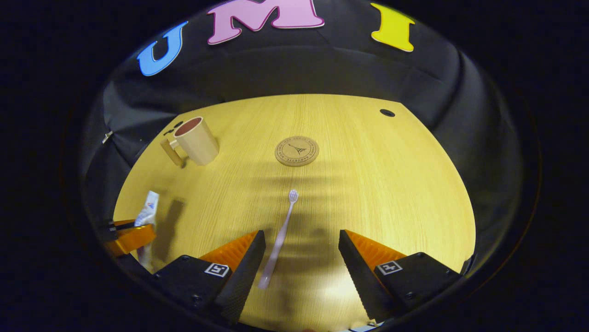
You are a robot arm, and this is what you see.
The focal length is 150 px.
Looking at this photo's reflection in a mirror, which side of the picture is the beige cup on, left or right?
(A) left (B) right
B
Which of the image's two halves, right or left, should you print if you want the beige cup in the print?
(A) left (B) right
A
